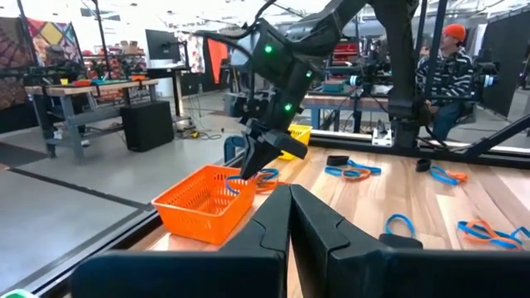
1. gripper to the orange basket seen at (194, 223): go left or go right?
Should be left.
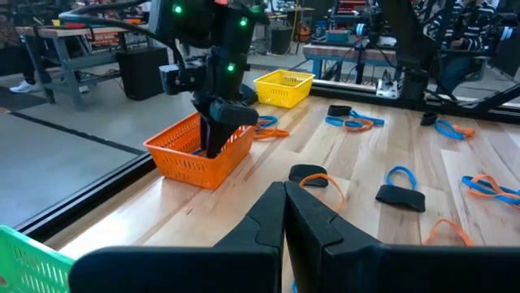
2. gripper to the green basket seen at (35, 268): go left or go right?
Should be left.
